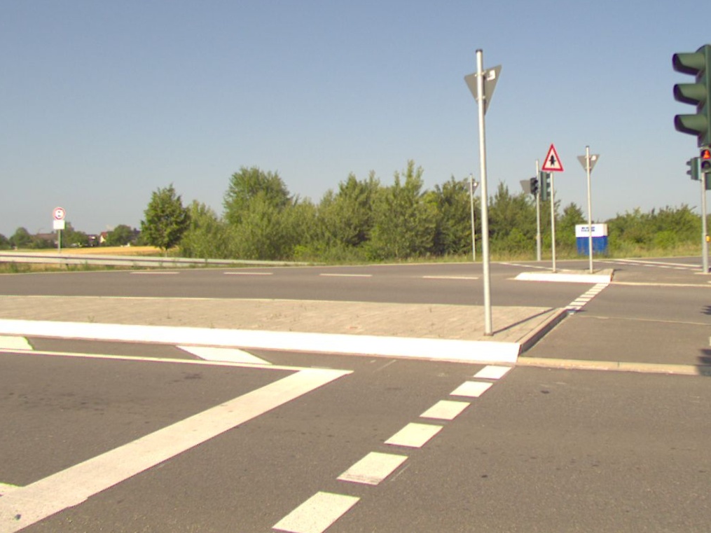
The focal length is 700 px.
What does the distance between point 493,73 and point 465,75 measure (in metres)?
0.37

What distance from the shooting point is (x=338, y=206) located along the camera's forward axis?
4075cm

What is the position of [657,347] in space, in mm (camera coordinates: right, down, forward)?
(3364, 874, 7691)

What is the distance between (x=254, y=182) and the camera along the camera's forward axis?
7457 centimetres

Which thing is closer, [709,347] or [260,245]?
[709,347]

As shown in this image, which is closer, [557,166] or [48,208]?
[557,166]

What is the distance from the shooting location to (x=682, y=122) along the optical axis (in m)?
8.02

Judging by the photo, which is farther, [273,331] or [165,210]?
[165,210]

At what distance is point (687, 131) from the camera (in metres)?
7.97

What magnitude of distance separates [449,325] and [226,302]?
505 centimetres

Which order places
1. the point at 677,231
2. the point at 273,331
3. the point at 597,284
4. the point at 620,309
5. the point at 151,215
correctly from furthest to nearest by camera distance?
the point at 677,231 > the point at 151,215 > the point at 597,284 > the point at 620,309 > the point at 273,331

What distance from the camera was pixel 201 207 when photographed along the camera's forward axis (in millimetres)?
49788

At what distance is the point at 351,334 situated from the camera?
27.4ft

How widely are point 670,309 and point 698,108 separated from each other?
4.80 m

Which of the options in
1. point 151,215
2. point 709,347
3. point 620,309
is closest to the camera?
point 709,347

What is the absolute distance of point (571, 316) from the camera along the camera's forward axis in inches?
432

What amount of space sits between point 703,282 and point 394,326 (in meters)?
11.3

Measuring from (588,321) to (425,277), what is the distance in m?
9.07

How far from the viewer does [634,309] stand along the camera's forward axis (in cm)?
1176

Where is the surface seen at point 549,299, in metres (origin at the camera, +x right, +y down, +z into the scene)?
(3.84, 0.63, 13.71)

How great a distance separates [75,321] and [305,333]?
3770 millimetres

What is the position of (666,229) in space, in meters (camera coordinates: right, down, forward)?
(27.80, -3.23, 61.01)

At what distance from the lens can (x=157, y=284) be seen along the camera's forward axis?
60.1 ft
